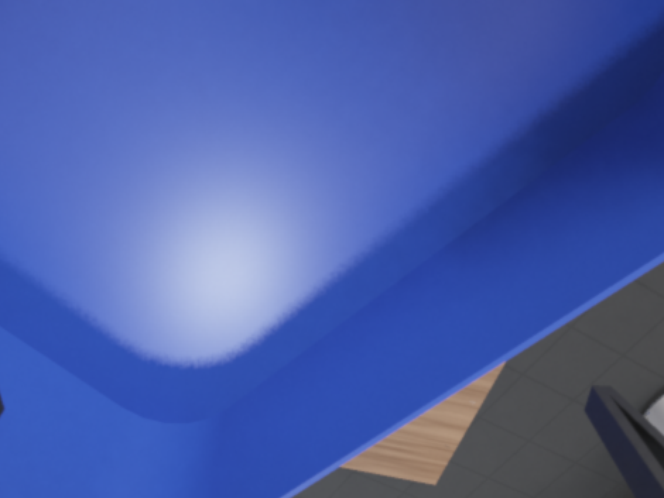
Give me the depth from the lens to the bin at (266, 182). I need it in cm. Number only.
20.5
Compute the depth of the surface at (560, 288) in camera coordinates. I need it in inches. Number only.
6.4
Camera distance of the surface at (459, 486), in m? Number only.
0.294
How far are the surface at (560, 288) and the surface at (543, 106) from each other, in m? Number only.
0.068
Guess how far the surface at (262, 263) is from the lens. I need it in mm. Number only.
221
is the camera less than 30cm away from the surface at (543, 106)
Yes
